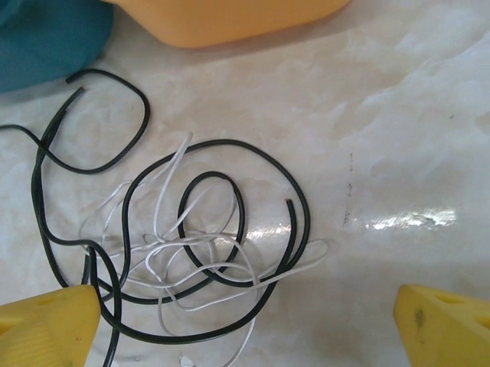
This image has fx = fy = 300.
Report the depth value at the orange tub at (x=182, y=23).
1) 3.3 cm 2) 15.3 cm 3) 5.5 cm 4) 9.2 cm
Answer: 2
Please state the horizontal and vertical adjustment that aligns the gripper's axis with the orange tub.
1) right 3.2 cm; up 8.1 cm 2) left 3.2 cm; down 8.1 cm 3) right 3.2 cm; down 8.1 cm 4) left 3.2 cm; up 8.1 cm
Answer: 4
